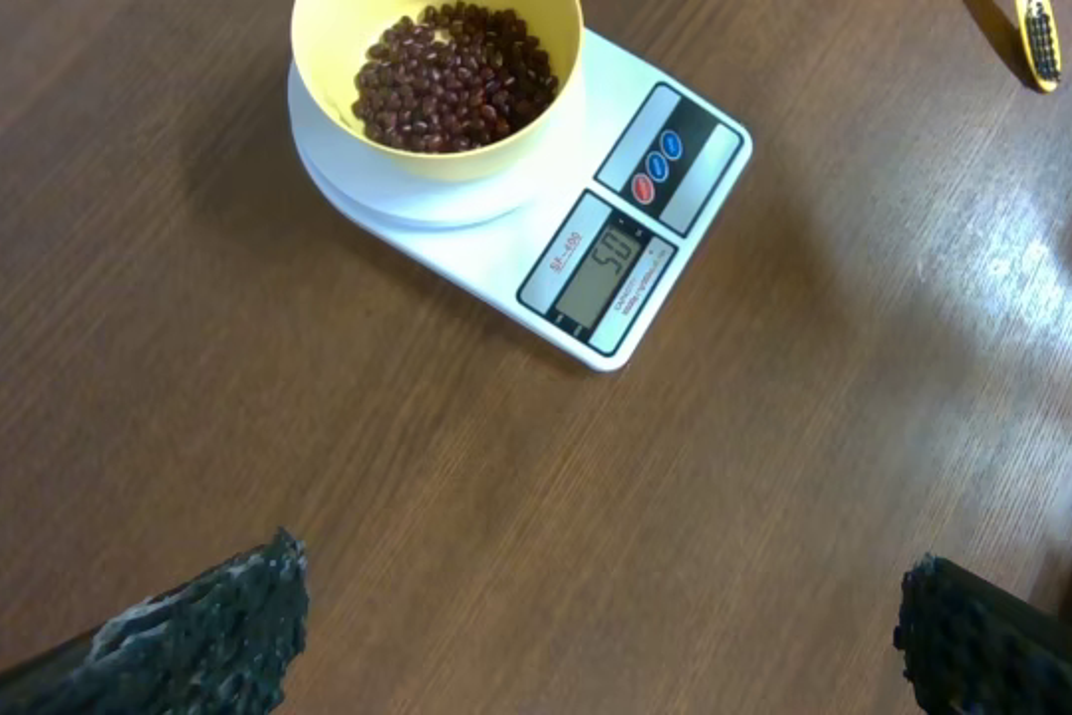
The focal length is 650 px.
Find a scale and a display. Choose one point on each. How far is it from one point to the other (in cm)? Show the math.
Scale: pixel (562, 237), depth ≈ 31.7 cm
Display: pixel (616, 251), depth ≈ 32.1 cm
Difference across the image ≈ 2.7 cm
Depth difference = 32.1 − 31.7 = 0.4 cm
Total distance = √(difference across the image² + depth difference²) = √(2.7² + 0.4²) = 2.7 cm
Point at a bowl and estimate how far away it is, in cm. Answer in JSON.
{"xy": [342, 40], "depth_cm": 28.7}
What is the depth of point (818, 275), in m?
0.347
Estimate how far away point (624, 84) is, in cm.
33.6
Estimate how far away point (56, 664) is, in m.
0.060
